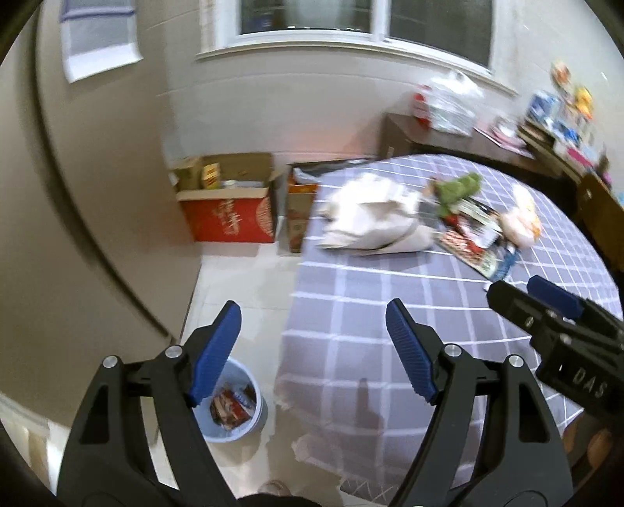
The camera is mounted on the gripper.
depth excess of the dark side table seen at 448,136 over the pale blue bin seen at 233,406 ... 5.6 in
est. distance the pale blue bin seen at 233,406 to the dark side table seen at 448,136 ... 47.9 in
the point at 220,362 depth value ... 3.2 in
distance from camera to the point at 151,217 ... 26.2 in
